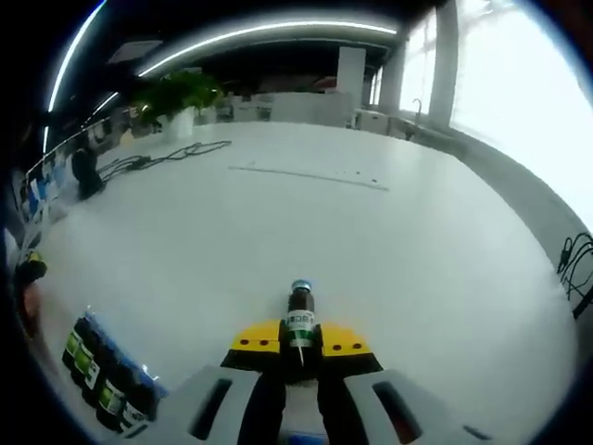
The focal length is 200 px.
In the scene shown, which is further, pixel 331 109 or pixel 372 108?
pixel 372 108

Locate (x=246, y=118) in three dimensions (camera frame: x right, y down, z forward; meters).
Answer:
(-1.150, -2.112, 3.222)

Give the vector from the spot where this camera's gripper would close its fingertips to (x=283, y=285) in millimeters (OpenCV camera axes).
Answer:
(-29, -10, 24)

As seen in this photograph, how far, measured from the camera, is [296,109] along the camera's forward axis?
1210 millimetres

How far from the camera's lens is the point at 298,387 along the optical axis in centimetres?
8.8

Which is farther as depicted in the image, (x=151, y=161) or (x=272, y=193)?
(x=151, y=161)

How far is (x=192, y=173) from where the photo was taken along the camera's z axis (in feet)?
1.08

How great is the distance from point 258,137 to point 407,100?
3.15 metres

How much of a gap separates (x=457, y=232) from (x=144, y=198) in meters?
0.51

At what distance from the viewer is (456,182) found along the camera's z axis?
38.4 centimetres

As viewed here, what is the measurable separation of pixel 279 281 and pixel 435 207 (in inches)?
10.55

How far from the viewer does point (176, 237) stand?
0.19 metres

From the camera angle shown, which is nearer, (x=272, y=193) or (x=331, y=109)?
(x=272, y=193)

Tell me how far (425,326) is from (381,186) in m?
0.24

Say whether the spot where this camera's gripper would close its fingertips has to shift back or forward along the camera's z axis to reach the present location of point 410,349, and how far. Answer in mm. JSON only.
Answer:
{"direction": "back", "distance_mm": 22}

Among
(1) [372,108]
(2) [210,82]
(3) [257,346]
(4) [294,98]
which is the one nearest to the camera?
(3) [257,346]

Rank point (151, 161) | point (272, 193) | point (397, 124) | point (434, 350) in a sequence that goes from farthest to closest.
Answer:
1. point (397, 124)
2. point (151, 161)
3. point (272, 193)
4. point (434, 350)

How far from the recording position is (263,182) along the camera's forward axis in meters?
0.29

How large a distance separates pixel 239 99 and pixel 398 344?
14.724 ft

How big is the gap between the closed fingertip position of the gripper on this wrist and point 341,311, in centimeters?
1.8

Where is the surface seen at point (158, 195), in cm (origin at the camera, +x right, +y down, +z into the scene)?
(-25.3, -5.7, 26.5)

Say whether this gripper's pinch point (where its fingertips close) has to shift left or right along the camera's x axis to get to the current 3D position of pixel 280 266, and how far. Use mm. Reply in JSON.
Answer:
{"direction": "left", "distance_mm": 33}

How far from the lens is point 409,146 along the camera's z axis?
2.031 ft

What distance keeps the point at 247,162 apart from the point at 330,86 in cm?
439.1

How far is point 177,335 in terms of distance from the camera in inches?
4.12

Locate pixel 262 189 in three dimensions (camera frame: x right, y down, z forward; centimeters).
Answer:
(-6.3, -5.6, 27.6)

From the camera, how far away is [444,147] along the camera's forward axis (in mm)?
1183
